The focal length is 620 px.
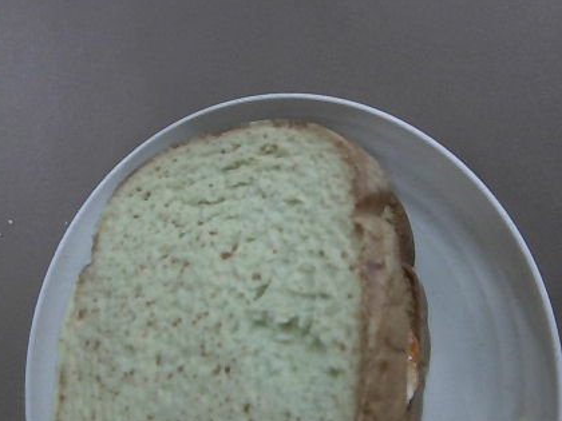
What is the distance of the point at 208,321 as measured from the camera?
6.51 inches

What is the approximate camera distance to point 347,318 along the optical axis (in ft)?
0.498

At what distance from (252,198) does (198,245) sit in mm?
20

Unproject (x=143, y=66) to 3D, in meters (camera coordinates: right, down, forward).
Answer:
(-0.066, -0.069, 0.295)

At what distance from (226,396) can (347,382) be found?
3.2cm

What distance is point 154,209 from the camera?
0.186 meters

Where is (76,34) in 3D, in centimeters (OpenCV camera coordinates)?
(-10.5, -9.1, 31.6)

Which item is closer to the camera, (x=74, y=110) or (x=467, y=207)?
(x=467, y=207)

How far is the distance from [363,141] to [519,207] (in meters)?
0.060

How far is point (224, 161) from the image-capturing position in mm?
182

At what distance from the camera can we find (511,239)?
0.633ft

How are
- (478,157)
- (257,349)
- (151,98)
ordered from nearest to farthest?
(257,349)
(478,157)
(151,98)

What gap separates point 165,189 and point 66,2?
18.7 centimetres

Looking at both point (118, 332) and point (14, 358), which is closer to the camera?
point (118, 332)

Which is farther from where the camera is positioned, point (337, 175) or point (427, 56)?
point (427, 56)

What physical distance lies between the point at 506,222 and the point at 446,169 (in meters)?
0.026

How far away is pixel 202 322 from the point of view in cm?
16.6

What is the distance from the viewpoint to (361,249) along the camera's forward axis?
0.156 metres

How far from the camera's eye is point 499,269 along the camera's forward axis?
20.1 centimetres

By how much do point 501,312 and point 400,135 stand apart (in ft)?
0.222

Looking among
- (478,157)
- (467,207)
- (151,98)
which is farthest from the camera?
(151,98)

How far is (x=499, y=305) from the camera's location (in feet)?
0.675

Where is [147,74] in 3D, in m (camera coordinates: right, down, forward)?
(-0.063, -0.065, 0.293)
